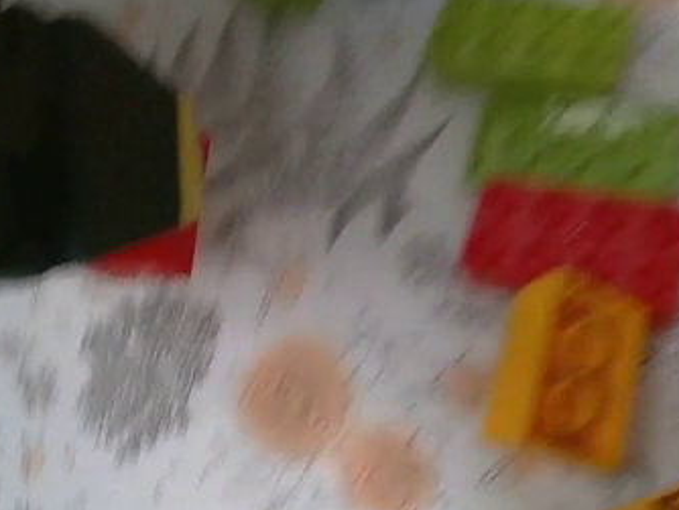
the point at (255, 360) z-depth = 0.27 meters.
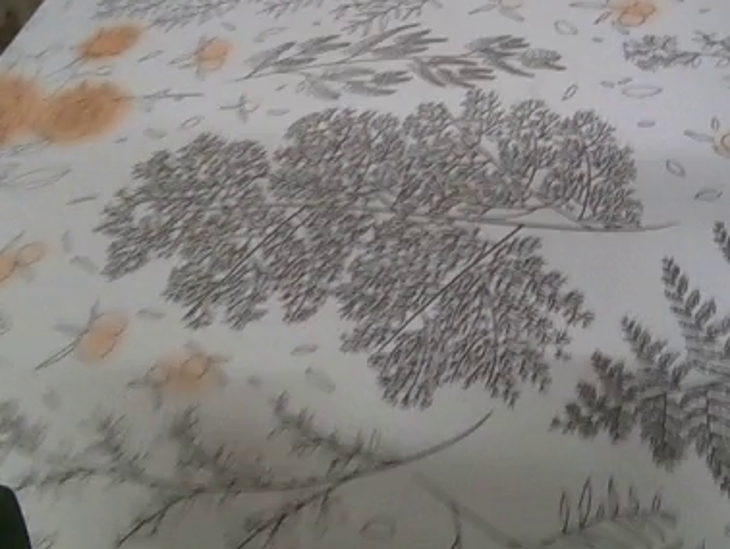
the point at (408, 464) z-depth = 0.17 meters.
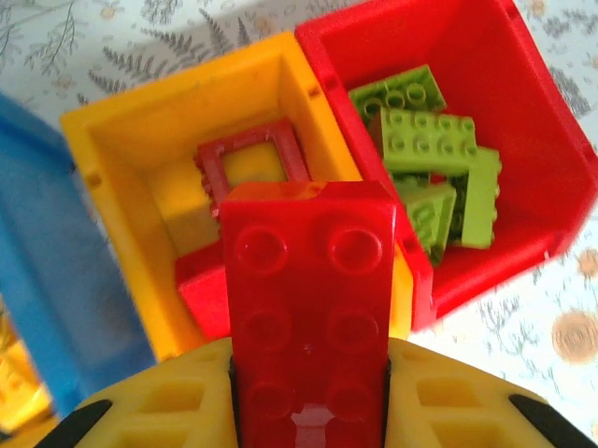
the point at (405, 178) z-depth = 0.23 meters.
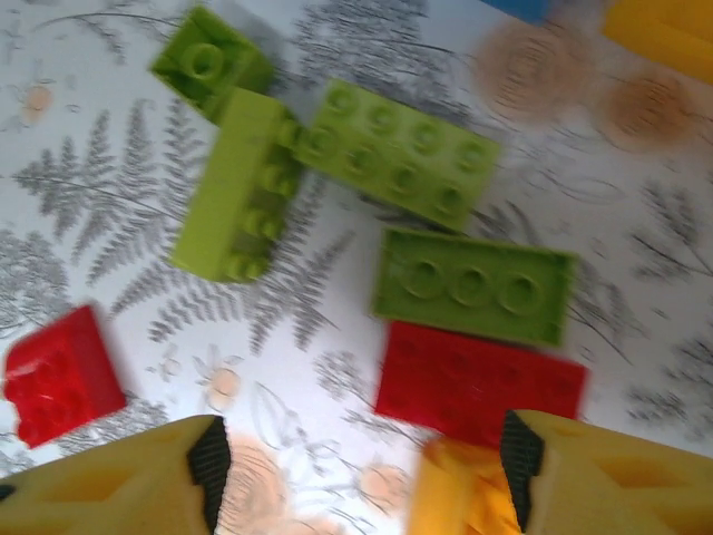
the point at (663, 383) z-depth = 0.14 meters.
